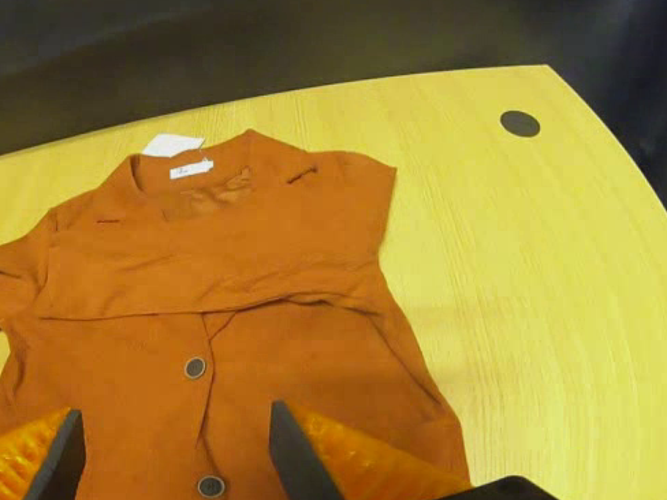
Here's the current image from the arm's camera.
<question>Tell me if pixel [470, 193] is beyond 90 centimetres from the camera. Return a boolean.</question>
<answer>False</answer>
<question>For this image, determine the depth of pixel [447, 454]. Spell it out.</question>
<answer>Thirty-two centimetres</answer>
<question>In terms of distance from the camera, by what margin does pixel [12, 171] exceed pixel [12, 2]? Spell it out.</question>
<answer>Twenty-two centimetres</answer>
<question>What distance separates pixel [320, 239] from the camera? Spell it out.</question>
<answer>Forty-three centimetres</answer>
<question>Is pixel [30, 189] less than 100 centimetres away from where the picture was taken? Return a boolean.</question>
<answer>True</answer>
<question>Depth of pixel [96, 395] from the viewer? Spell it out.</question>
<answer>Thirty-four centimetres</answer>
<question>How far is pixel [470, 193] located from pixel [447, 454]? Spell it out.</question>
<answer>Thirty-one centimetres</answer>
